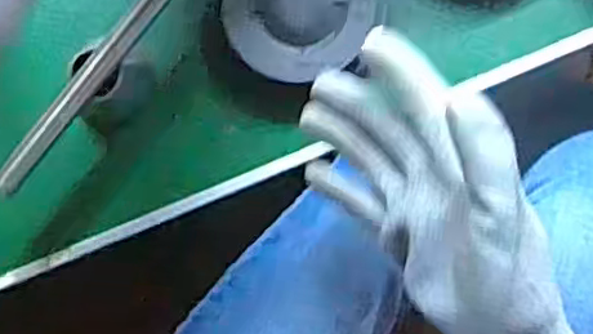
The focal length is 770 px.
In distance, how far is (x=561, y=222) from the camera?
1.631 ft

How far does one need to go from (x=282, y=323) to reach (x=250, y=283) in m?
0.04

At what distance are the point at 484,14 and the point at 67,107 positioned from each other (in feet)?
1.00

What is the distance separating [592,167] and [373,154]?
0.21 m

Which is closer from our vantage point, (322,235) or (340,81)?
(340,81)

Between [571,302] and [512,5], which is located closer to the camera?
[571,302]

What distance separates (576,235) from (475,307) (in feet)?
0.49

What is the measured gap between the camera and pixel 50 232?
1.951 feet

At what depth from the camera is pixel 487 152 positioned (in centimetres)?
34.4

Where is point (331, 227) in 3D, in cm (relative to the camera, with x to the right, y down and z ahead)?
(2.2, 3.9, 49.7)

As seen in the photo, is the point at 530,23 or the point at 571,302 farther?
the point at 530,23

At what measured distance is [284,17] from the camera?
1.824 ft

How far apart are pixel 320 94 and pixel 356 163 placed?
4.3 centimetres

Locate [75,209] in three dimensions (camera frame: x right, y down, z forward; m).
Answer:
(-0.172, 0.033, 0.596)

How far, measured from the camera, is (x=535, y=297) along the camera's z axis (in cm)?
35.6

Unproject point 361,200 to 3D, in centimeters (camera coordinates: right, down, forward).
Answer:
(3.7, 1.9, 44.6)

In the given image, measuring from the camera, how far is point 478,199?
0.35 meters

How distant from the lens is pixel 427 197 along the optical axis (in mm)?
403

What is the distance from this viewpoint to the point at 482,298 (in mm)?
360

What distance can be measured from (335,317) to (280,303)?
0.124ft

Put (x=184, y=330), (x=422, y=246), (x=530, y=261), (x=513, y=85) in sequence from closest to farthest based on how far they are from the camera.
(x=530, y=261) → (x=422, y=246) → (x=184, y=330) → (x=513, y=85)

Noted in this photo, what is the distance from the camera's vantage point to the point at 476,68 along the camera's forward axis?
1.934 ft

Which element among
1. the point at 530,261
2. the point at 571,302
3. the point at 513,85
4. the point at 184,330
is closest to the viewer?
the point at 530,261
